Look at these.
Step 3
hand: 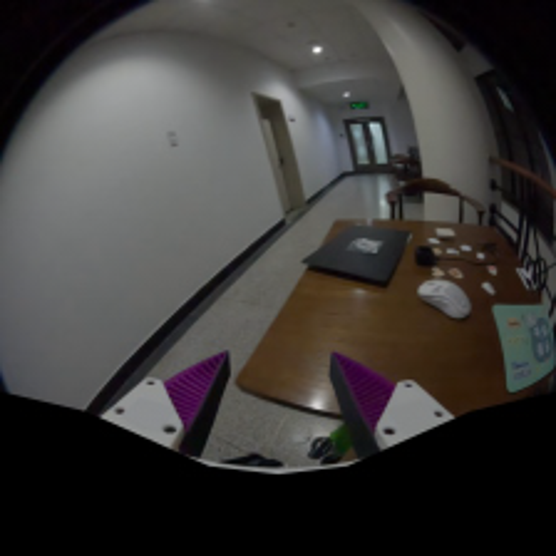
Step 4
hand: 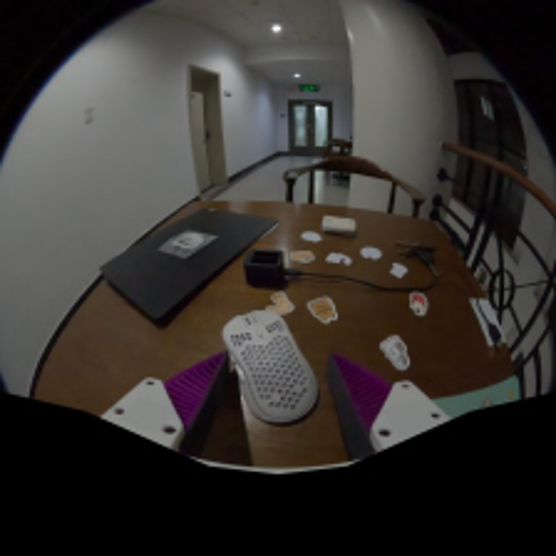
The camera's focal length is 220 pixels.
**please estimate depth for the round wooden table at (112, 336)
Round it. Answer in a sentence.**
Seen from the camera, the round wooden table at (112, 336) lies at a depth of 9 in.

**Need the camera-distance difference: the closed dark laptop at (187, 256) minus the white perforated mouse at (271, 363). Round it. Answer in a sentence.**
From the viewpoint, the closed dark laptop at (187, 256) is farther than the white perforated mouse at (271, 363) by approximately 7 in.

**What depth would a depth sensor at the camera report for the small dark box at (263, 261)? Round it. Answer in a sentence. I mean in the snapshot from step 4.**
Relative to the camera, the small dark box at (263, 261) sits at a depth of 12 in.

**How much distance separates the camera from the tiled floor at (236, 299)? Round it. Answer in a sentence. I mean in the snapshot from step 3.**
Seen from the camera, the tiled floor at (236, 299) lies at a depth of 78 in.

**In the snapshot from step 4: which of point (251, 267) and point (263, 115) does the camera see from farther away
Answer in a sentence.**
Of point (251, 267) and point (263, 115), the more distant from the viewpoint is point (263, 115).

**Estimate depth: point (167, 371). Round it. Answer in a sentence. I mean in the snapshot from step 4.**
Seen from the camera, point (167, 371) lies at a depth of 8 in.

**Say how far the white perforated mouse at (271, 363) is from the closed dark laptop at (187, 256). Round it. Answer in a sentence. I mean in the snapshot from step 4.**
The white perforated mouse at (271, 363) and the closed dark laptop at (187, 256) are 10 in apart.

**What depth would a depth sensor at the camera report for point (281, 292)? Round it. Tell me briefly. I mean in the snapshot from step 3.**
The picture puts point (281, 292) at a depth of 76 in.

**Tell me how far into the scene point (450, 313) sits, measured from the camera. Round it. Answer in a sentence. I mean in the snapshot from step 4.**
The distance between the camera and point (450, 313) comes out to 9 in.

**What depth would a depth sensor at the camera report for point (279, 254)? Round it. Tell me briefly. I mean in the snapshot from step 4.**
Looking through the camera, point (279, 254) is about 12 in away.

